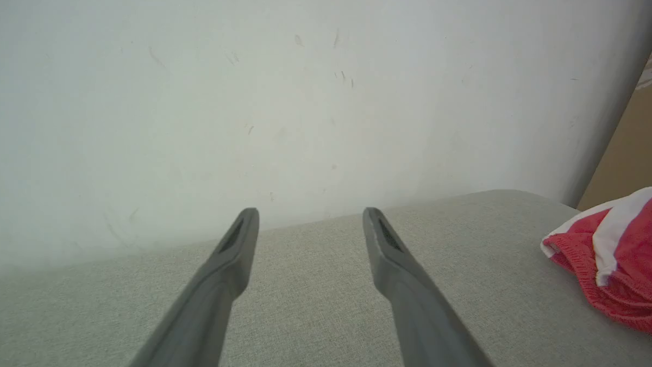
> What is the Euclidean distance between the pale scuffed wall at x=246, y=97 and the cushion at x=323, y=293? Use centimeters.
31.1cm
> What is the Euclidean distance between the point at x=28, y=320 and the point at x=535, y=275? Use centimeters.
51.9cm
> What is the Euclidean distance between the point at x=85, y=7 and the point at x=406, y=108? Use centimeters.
51.6cm
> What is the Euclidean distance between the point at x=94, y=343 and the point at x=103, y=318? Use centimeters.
2.9cm
